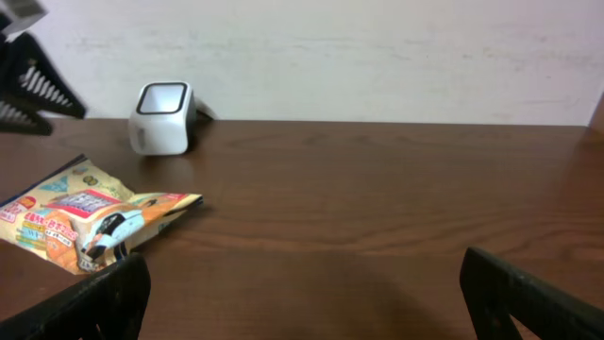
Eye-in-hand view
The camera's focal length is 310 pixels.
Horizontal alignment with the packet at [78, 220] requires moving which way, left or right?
Left.
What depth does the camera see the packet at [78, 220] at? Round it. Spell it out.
Twenty-nine centimetres.
